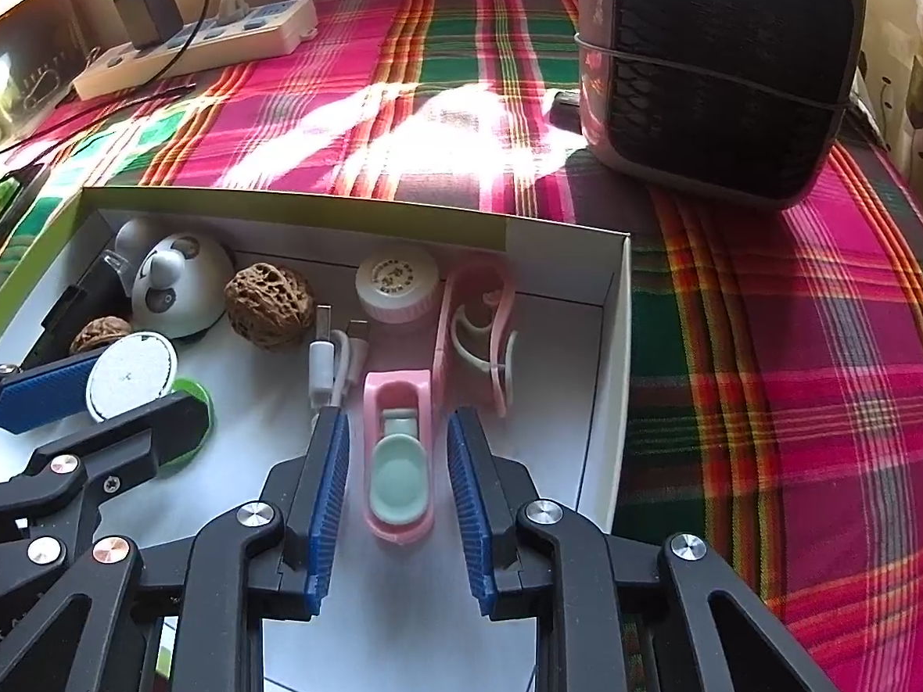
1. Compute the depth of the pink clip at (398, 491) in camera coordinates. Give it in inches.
Looks like 4 inches.
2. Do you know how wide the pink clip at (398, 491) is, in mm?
I'd estimate 16 millimeters.
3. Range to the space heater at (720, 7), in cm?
Roughly 11 centimeters.
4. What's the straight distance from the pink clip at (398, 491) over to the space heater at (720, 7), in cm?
It comes to 18 centimeters.
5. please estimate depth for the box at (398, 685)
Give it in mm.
The camera is 95 millimeters from the box at (398, 685).
